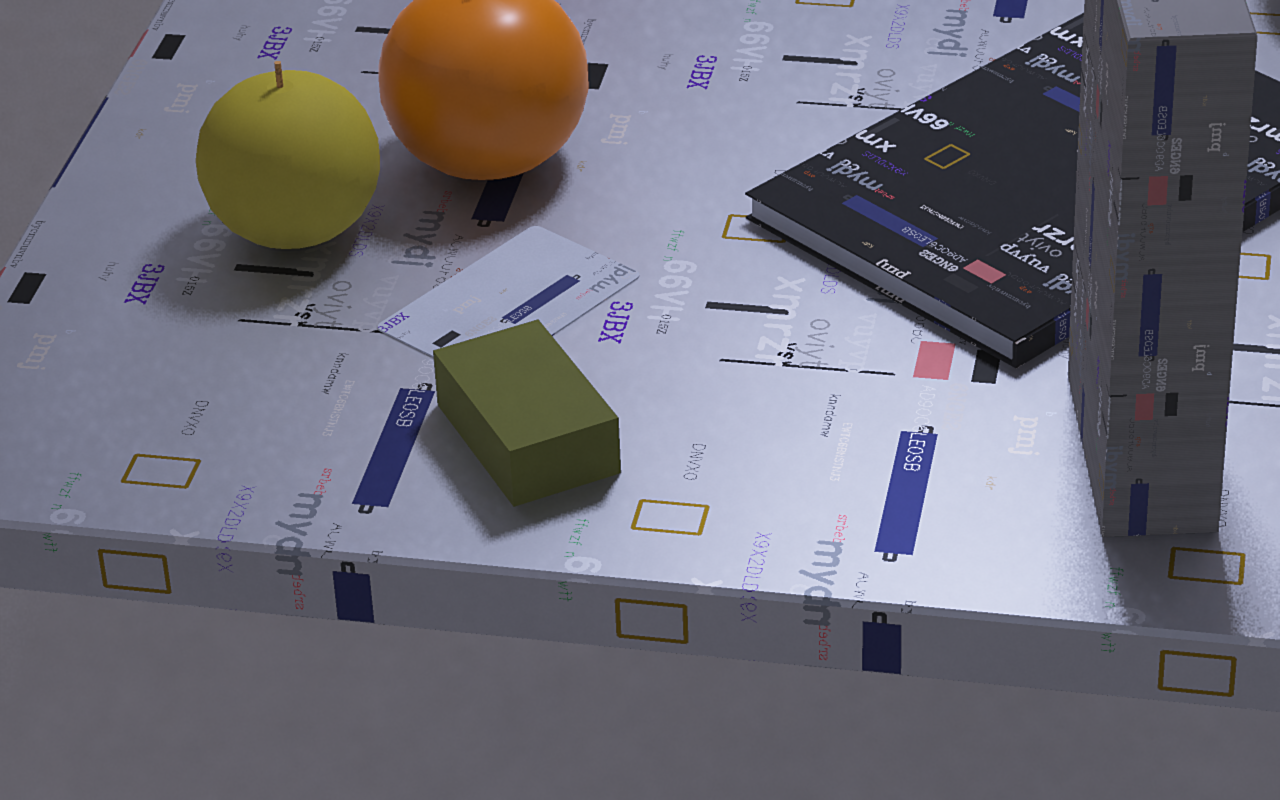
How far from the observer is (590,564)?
1.16 metres

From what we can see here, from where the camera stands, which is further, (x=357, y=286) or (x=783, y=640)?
(x=357, y=286)

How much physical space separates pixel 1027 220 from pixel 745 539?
0.662 ft

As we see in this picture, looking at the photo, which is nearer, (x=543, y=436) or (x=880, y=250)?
(x=543, y=436)

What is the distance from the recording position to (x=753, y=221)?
1320mm

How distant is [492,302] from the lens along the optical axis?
128.3 centimetres

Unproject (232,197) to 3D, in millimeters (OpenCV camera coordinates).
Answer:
(-149, -74, 1285)

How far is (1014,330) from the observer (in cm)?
123.8

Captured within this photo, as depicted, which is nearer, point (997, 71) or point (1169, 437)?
point (1169, 437)

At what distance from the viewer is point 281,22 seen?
1.46 metres

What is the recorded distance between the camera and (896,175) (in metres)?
1.32

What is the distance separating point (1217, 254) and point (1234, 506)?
0.11 m

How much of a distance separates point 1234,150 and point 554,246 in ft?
1.05

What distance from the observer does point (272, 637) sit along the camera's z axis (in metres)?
2.29

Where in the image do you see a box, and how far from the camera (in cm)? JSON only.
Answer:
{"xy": [1158, 255], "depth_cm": 109.4}

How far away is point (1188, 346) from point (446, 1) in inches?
13.60

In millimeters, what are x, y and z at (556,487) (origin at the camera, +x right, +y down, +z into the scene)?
(-28, 30, 1188)

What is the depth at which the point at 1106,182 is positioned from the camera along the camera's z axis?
3.644 ft
